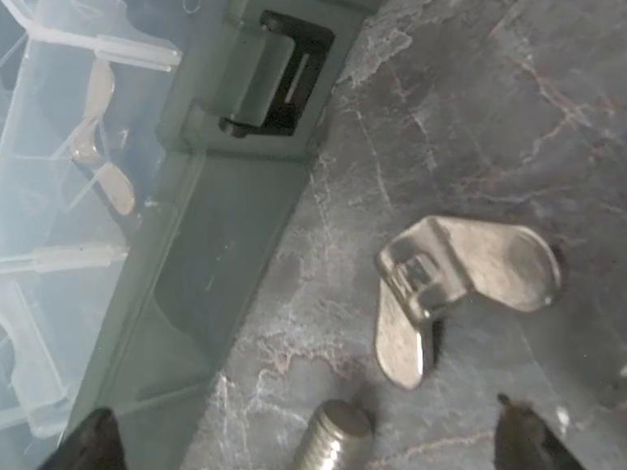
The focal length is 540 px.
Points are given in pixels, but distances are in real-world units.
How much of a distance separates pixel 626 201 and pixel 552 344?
0.030 m

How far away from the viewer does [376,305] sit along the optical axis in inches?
5.38

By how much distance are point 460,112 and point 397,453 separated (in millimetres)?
78

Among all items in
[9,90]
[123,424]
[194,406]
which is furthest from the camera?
[9,90]

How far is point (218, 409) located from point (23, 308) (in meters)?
0.067

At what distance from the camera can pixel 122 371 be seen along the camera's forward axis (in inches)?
5.77

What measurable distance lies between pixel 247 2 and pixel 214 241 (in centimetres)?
6.0

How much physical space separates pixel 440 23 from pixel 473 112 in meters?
0.022

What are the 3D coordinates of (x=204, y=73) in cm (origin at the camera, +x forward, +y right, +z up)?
(11.3, -2.3, 3.3)

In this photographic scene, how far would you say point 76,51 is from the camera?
0.151 meters

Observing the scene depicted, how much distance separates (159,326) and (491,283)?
3.31 inches

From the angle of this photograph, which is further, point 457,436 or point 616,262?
point 457,436

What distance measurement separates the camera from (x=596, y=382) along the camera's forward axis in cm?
11.1

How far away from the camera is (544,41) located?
11.0 centimetres

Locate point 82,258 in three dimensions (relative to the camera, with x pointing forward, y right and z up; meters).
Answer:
(0.188, -0.078, -0.006)

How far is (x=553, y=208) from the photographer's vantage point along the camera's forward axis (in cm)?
11.3

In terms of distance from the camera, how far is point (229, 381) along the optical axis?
18.3 centimetres

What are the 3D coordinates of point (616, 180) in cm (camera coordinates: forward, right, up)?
(10.4, 5.7, 1.0)

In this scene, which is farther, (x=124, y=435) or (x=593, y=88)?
(x=124, y=435)

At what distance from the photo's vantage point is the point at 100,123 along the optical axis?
0.556ft

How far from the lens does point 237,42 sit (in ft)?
0.357

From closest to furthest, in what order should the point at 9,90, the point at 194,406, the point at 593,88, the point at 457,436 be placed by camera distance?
the point at 593,88 < the point at 457,436 < the point at 194,406 < the point at 9,90
